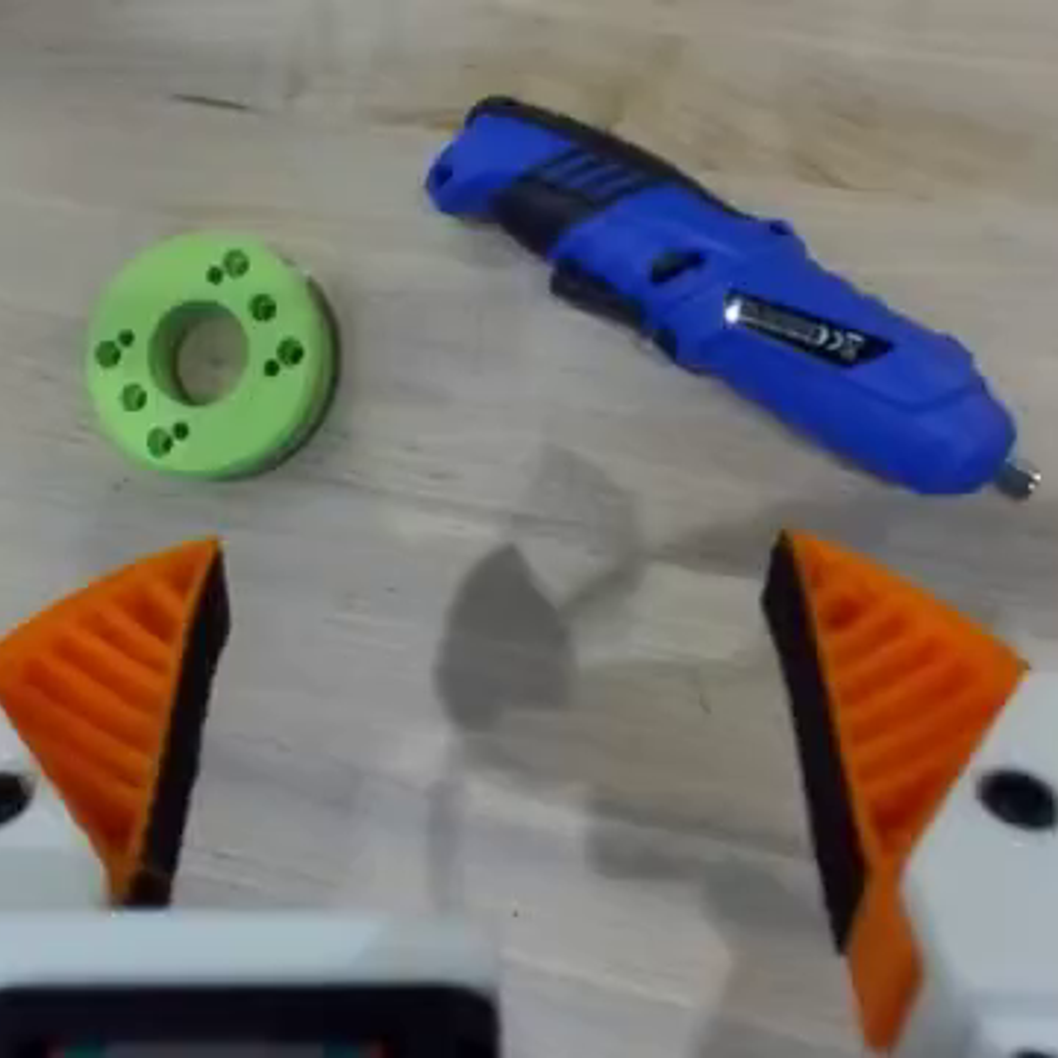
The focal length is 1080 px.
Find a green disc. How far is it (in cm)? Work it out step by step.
Location: (201, 274)
Opposite edges: (86, 355), (336, 355)
Size in pixels = 336 - 86 = 250 px
Actual size ~ 9.2 cm
Distance = focal length * actual size / size in pixels = 1080 * 9.2 / 250 = 39.7 cm
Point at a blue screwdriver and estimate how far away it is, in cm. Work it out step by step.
Location: (703, 274)
Opposite edges: (707, 373), (789, 228)
Size in pixels = sqrt((789 - 707)**2 + (373 - 228)**2) = 167 px
Actual size ~ 5.3 cm
Distance = focal length * actual size / size in pixels = 1080 * 5.3 / 167 = 34.3 cm
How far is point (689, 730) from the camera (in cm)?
36.7
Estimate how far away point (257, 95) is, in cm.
40.7
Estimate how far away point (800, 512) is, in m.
0.365
